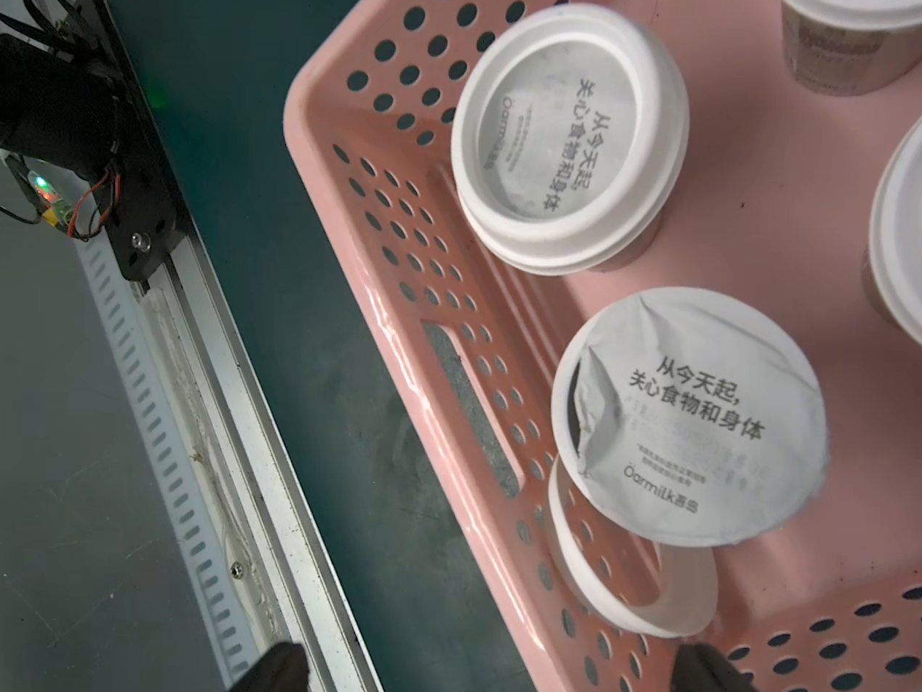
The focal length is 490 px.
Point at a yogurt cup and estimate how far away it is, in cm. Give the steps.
Location: (569, 140)
Edges: (460, 98), (674, 182)
Span in pixels = √((674 - 460)² + (182 - 98)²) = 230 px
Physical span ≈ 7.2 cm
Distance = focal length · physical span / span in pixels = 490 · 7.2 / 230 = 15.3 cm
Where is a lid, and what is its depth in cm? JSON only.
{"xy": [690, 431], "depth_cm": 13.4}
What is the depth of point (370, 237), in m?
0.18
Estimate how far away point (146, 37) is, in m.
0.36
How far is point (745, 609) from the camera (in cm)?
19.5
